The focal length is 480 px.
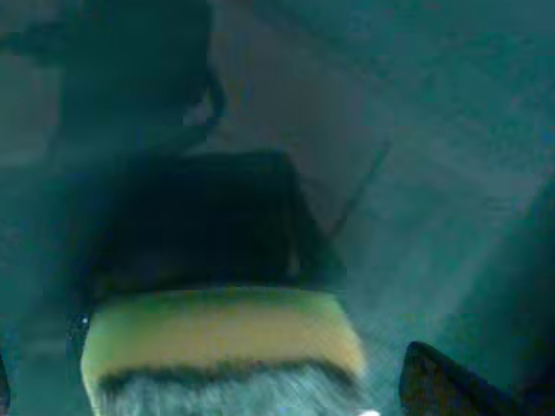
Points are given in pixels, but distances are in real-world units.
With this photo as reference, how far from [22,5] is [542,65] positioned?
10.5cm

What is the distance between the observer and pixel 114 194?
0.298 ft

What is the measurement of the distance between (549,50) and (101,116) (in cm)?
9.4

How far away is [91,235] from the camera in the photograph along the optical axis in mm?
92

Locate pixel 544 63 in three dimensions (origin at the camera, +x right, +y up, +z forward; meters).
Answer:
(0.056, 0.031, 0.109)

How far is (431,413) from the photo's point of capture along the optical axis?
8.9cm

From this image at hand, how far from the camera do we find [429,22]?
9.9 centimetres

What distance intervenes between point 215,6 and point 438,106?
51 mm

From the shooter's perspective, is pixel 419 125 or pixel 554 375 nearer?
pixel 419 125

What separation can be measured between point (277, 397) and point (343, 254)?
3.7cm

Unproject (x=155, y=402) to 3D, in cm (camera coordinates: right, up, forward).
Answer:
(-2.1, -3.3, 8.0)

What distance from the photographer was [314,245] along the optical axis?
107mm

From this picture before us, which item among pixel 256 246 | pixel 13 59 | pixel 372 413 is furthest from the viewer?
pixel 372 413

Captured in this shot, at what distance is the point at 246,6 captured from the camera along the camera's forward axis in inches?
3.45

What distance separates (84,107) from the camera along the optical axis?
0.084m

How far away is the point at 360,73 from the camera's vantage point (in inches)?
3.86

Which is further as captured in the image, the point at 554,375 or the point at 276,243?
the point at 554,375
